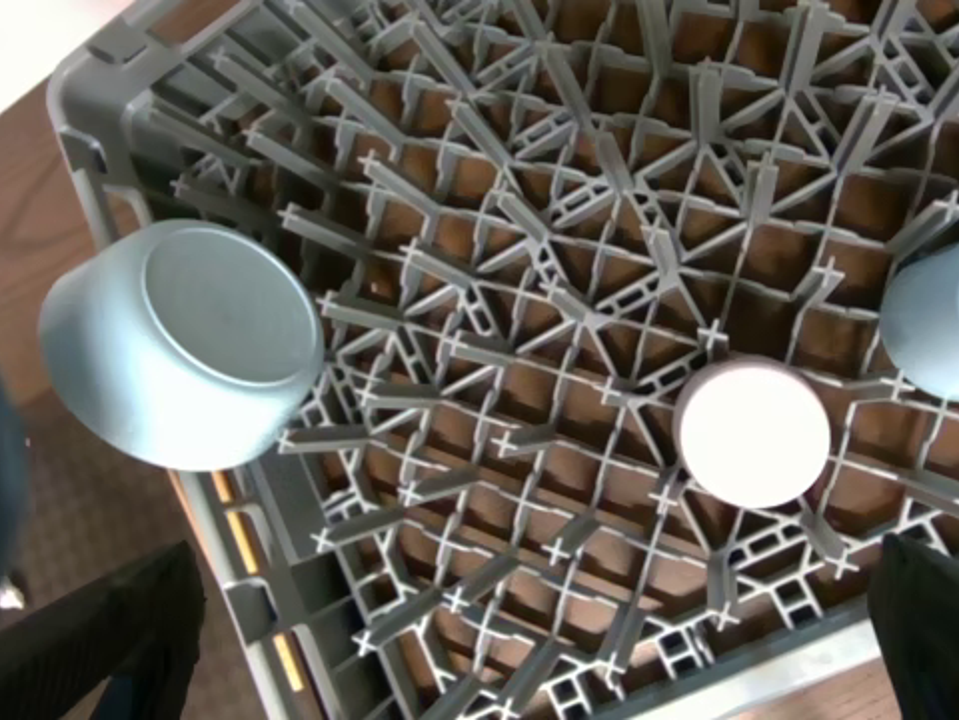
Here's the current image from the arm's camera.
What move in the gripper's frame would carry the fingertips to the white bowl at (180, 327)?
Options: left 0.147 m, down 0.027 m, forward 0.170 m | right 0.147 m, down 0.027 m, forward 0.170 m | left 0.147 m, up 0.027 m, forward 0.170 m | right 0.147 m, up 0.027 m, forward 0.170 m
left 0.147 m, down 0.027 m, forward 0.170 m
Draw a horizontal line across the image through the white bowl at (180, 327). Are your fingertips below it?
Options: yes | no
yes
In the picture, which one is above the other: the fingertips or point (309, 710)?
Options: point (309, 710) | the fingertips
the fingertips
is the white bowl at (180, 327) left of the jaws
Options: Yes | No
Yes
